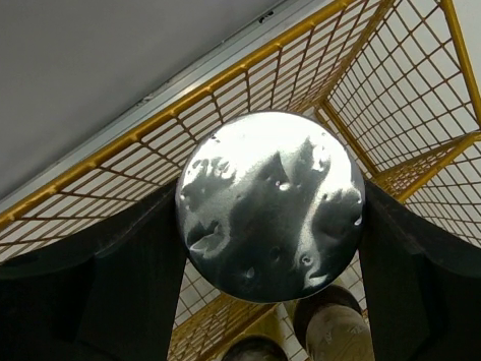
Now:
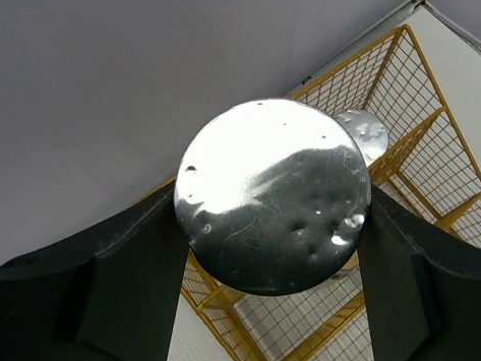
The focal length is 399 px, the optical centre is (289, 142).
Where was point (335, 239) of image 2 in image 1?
moved
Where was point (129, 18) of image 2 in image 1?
out of view
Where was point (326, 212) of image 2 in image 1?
moved
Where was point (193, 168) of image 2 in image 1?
moved
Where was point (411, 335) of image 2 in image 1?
on the gripper
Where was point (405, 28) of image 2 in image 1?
out of view
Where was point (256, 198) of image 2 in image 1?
moved
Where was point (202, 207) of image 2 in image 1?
moved
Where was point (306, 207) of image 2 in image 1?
moved
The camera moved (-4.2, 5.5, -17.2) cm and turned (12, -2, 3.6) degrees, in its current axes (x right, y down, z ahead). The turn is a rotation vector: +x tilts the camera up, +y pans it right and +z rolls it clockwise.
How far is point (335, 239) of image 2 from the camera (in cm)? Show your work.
Match in image 1: it moved, so can't triangulate
Depth ≈ 11.1 cm
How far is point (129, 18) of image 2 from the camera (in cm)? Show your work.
Match in image 1: out of view, so can't triangulate
Depth ≈ 28.3 cm
